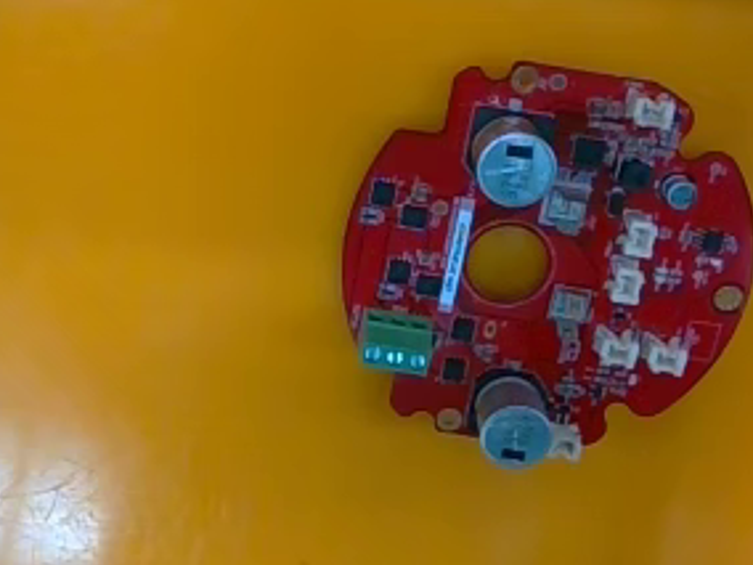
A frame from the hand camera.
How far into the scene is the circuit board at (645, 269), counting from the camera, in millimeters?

Maybe 231 mm.

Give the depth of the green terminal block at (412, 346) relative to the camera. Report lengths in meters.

Estimated at 0.23 m.

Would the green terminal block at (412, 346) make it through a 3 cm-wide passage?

Yep.

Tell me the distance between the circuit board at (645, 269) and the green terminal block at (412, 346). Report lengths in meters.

Just about 0.05 m.

